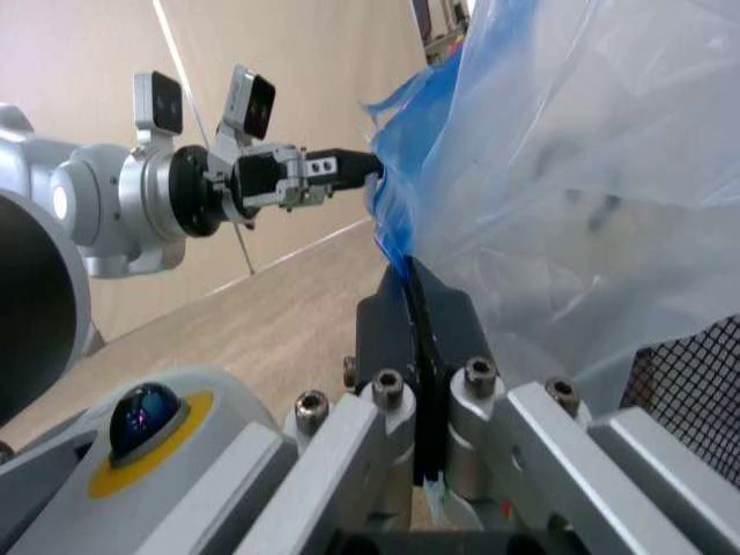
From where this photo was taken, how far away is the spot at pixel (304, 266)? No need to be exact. around 195 centimetres
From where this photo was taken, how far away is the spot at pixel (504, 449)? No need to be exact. around 8 centimetres
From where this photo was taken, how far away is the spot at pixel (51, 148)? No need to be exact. around 40 centimetres
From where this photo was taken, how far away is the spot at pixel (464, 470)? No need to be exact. around 9 centimetres
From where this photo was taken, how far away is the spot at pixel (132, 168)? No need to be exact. around 37 centimetres
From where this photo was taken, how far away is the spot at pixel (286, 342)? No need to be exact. around 116 centimetres
